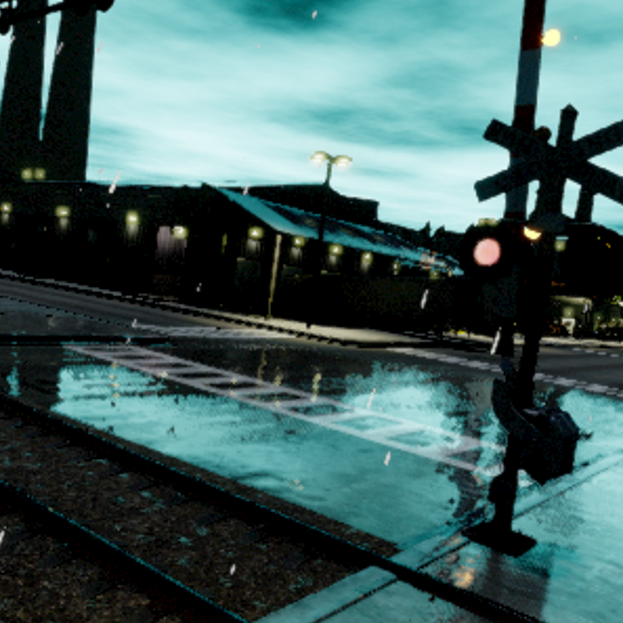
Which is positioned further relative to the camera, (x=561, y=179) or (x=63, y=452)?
(x=63, y=452)

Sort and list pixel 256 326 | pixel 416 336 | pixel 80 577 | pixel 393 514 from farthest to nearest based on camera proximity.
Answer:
pixel 416 336 → pixel 256 326 → pixel 393 514 → pixel 80 577

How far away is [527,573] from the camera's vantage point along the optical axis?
731 cm

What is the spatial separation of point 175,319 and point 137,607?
30.4 meters

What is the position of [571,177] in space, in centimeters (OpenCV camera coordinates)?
(291, -150, 777)

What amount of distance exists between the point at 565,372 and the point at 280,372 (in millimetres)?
20868

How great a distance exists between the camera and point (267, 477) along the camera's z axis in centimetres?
1023

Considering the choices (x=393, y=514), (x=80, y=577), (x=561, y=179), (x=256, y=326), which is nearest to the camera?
(x=80, y=577)

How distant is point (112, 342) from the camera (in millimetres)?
22382

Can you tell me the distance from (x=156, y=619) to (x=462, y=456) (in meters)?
9.24

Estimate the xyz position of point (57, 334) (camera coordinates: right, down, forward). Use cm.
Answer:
(-810, 76, 2090)

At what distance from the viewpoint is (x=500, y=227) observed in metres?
8.10

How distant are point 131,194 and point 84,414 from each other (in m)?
39.3

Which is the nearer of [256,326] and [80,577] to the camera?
[80,577]

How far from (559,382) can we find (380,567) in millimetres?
25921

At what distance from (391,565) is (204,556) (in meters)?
1.89

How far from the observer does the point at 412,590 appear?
6.45 metres

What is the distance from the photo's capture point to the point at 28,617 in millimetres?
5308

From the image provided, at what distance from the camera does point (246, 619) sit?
5.16 metres

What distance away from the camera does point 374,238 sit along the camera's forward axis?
55344mm

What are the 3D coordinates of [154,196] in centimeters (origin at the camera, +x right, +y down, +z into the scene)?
(-1138, -819, 4770)

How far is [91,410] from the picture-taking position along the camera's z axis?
12.9 meters

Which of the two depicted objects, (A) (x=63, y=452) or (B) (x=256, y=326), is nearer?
(A) (x=63, y=452)
